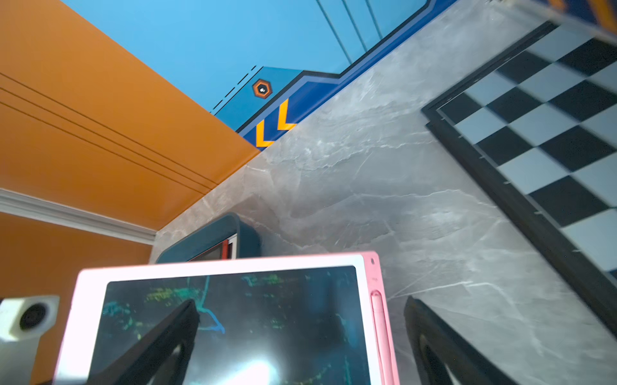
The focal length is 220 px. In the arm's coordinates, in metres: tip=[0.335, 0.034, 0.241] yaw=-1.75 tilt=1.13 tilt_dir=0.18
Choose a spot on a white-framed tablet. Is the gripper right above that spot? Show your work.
White-framed tablet: pixel (286, 313)
Going straight down, the gripper lands at: (420, 323)
Gap right in the image: about -0.076 m
Gap up in the image: about 0.005 m
Image right, in the arm's axes = (cos(yaw), sin(yaw)) = (cos(-1.75), sin(-1.75)) = (-0.178, -0.984)
Image up, in the arm's axes = (-sin(yaw), cos(yaw)) = (0.984, -0.178)
Move = gap right * image right + gap up * image up = -0.076 * (-0.178, -0.984) + 0.005 * (0.984, -0.178) = (0.018, 0.074) m
Target = tip + move = (0.335, 0.034) + (0.018, 0.074) = (0.353, 0.108) m
Distance to move = sqrt(0.018^2 + 0.074^2) = 0.076 m
Lined up (within 0.02 m)? 0.076 >= 0.02, so no
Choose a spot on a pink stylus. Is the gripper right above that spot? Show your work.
Pink stylus: pixel (376, 295)
Going straight down, the gripper lands at: (420, 323)
Gap right in the image: about -0.010 m
Gap up in the image: about 0.017 m
Image right, in the arm's axes = (cos(yaw), sin(yaw)) = (cos(-1.75), sin(-1.75)) = (-0.178, -0.984)
Image up, in the arm's axes = (-sin(yaw), cos(yaw)) = (0.984, -0.178)
Move = gap right * image right + gap up * image up = -0.010 * (-0.178, -0.984) + 0.017 * (0.984, -0.178) = (0.019, 0.007) m
Target = tip + move = (0.335, 0.034) + (0.019, 0.007) = (0.354, 0.041) m
Distance to move = sqrt(0.019^2 + 0.007^2) = 0.02025 m
Lined up (within 0.02 m)? 0.02025 >= 0.02, so no
